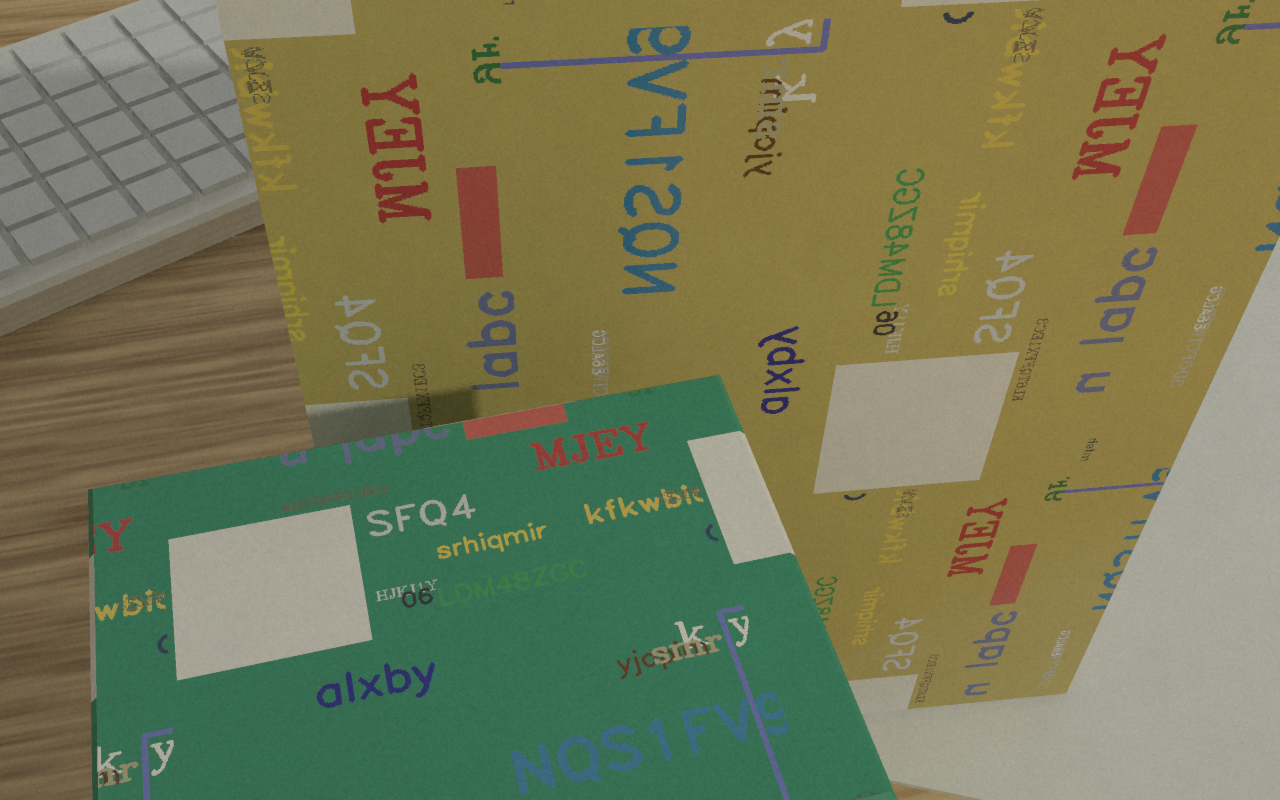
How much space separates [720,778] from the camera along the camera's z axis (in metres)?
0.159

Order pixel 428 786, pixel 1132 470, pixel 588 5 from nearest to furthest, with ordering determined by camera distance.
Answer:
1. pixel 428 786
2. pixel 588 5
3. pixel 1132 470

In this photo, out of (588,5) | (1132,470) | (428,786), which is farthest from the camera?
(1132,470)

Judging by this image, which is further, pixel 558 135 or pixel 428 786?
pixel 558 135

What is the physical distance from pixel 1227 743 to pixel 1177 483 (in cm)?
8.3

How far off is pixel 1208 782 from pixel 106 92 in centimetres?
41.1

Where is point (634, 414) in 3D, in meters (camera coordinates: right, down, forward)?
(-0.001, 0.002, 0.195)

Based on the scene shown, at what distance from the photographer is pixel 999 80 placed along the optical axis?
216 millimetres

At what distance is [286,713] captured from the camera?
0.163 meters

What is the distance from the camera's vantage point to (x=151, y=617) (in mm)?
171

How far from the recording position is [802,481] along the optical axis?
28.3 cm

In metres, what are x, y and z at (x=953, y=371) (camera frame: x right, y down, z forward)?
(0.058, -0.005, 0.264)

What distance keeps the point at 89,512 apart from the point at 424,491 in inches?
1.67

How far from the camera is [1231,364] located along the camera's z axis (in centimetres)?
44.1

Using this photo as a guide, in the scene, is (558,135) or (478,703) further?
(558,135)

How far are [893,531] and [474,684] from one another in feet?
0.498

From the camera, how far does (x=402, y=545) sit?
0.179 m

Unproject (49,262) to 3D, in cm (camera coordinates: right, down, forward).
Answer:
(-18.2, -4.2, 44.1)

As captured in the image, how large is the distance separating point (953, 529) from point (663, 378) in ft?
0.272

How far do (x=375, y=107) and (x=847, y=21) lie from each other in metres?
0.069

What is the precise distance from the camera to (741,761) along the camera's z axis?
16.0 cm

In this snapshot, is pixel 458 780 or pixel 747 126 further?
pixel 747 126

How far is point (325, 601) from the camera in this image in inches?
6.82
